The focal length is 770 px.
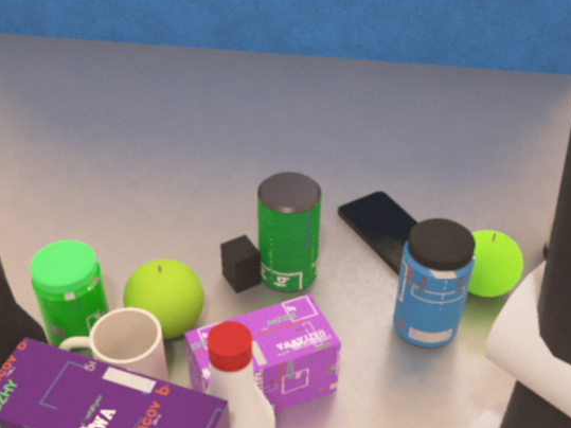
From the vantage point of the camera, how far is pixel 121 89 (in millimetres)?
1168

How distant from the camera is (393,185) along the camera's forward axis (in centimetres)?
99.7

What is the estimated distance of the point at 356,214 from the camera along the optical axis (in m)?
0.942

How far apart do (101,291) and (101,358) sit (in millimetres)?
100

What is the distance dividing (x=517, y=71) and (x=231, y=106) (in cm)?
44.0

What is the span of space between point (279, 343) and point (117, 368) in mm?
219

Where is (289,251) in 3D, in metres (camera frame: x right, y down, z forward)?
(0.004, 0.039, 0.810)

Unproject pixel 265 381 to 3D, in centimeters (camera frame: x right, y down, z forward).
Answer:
(-1.8, 15.2, 69.7)

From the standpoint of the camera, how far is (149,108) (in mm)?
1129

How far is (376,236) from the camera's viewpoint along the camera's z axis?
912 millimetres

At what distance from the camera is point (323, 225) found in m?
0.939

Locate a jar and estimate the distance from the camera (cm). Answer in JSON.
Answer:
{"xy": [433, 282], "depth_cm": 73.1}

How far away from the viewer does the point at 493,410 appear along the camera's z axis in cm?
70.1

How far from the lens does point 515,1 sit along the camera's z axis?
1.139 meters
